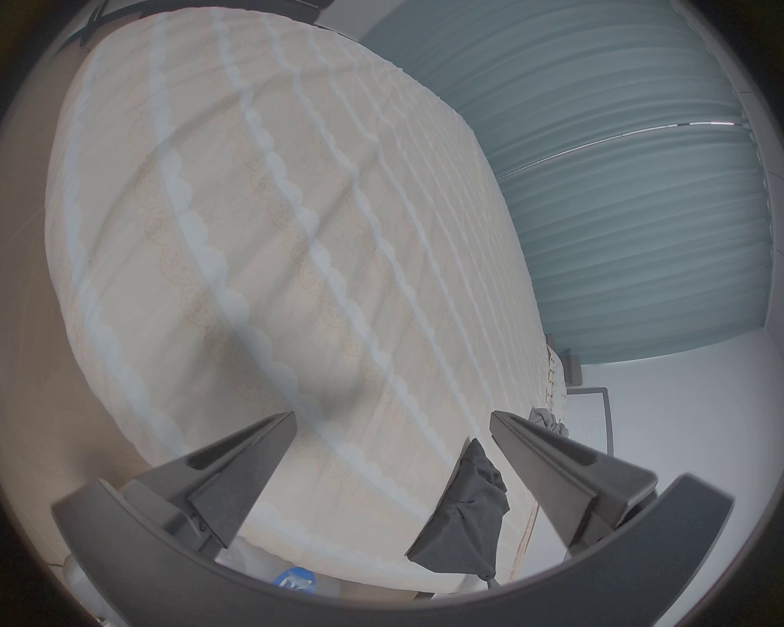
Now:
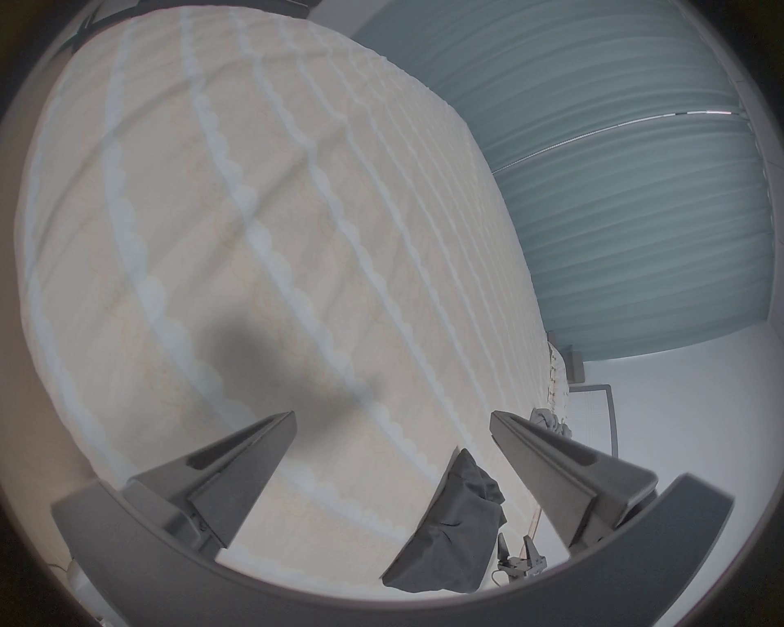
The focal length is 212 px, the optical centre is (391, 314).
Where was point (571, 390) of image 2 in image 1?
[569, 392]
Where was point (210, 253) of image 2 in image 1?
[282, 269]
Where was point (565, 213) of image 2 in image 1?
[566, 220]
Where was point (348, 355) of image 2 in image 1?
[390, 355]
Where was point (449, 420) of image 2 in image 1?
[462, 412]
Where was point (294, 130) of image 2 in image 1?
[338, 153]
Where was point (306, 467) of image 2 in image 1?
[358, 450]
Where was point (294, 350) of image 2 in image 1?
[351, 351]
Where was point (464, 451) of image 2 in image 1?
[475, 440]
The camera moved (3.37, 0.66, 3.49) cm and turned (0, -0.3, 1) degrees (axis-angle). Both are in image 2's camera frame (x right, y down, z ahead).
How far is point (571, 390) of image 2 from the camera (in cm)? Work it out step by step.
In image 1: (569, 392)
Lens distortion: too large to triangulate
Depth ≈ 128.8 cm
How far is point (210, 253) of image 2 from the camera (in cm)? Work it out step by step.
In image 1: (282, 269)
Lens distortion: too large to triangulate
Depth ≈ 10.0 cm
